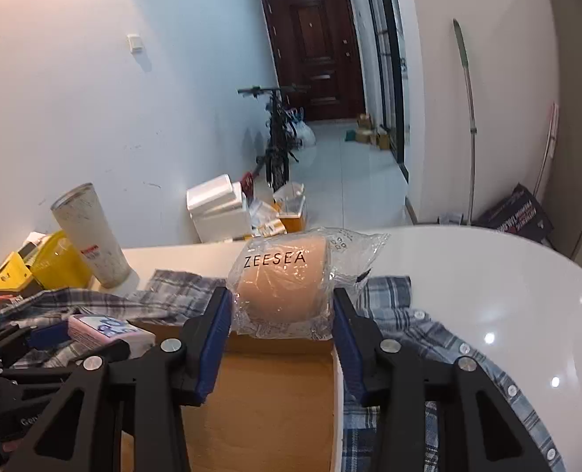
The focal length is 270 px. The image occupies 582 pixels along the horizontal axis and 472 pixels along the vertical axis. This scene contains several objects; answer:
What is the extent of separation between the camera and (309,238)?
0.427ft

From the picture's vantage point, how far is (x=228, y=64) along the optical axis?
185.3 centimetres

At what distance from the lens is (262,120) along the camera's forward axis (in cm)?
277.6

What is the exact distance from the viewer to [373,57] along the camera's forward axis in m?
2.476

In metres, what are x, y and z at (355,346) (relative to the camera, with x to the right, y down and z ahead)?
(0.020, 0.035, 0.078)

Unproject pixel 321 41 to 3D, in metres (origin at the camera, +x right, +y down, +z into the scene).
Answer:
(0.463, -2.675, 3.026)

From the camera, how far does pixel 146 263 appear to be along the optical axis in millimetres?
429

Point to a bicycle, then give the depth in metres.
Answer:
(278, 137), 2.266 metres

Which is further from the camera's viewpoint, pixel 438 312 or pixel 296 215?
pixel 296 215

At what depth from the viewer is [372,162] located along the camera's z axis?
242.1cm

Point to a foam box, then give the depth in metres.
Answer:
[217,208], 1.321 metres

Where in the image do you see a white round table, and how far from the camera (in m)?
[498,282], 0.282 m

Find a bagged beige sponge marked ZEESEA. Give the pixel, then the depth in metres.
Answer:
(281,282), 0.120 metres

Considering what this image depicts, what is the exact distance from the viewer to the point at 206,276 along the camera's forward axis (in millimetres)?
384

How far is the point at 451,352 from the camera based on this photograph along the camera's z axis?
210mm

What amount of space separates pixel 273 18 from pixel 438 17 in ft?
10.008

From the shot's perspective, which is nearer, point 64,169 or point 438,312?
point 438,312

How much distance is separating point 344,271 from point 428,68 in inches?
51.32

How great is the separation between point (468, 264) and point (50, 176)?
1041 mm

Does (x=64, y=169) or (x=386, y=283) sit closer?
(x=386, y=283)

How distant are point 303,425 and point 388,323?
0.139 metres
